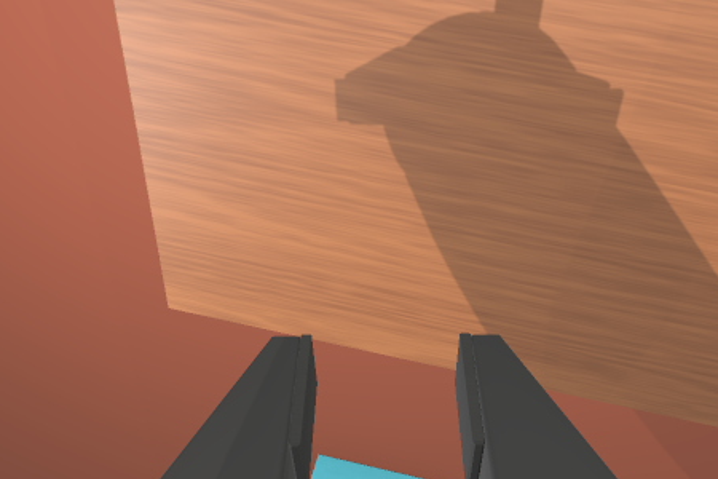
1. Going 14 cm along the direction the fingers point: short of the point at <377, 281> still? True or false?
true
